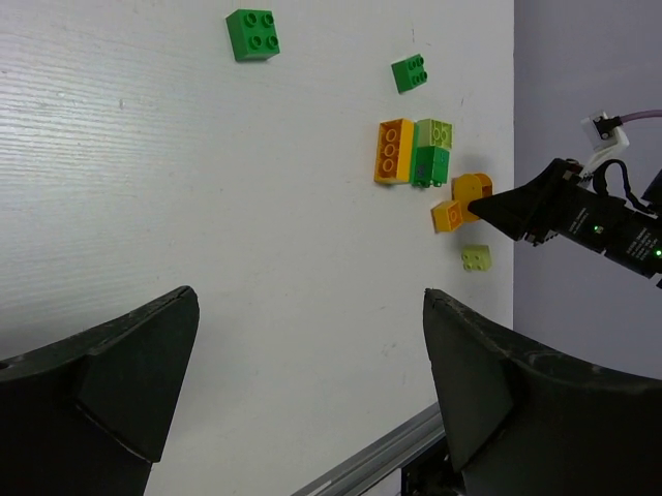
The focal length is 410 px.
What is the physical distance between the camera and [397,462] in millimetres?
495

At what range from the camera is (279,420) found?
374mm

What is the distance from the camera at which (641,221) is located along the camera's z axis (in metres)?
0.40

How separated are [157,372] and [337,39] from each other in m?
0.37

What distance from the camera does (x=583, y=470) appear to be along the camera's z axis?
6.2cm

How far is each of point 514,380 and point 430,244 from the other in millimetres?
454

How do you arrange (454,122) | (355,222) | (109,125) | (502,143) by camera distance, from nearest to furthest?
(109,125)
(355,222)
(454,122)
(502,143)

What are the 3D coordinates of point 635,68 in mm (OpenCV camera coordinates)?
(457, -268, 588)

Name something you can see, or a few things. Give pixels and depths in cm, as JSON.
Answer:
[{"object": "long orange brick", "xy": [394, 151], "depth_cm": 42.5}]

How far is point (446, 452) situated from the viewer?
0.56 meters

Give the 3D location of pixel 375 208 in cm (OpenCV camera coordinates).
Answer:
(5.8, -4.8, 44.6)

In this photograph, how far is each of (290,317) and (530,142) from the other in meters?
0.57

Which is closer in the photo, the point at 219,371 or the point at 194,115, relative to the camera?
the point at 194,115

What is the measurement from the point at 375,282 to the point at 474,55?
365 millimetres

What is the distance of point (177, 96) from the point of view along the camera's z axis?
29.2cm

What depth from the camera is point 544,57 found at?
0.67 metres

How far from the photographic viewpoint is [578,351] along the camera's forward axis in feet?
2.27

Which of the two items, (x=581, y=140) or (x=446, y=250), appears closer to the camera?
(x=446, y=250)
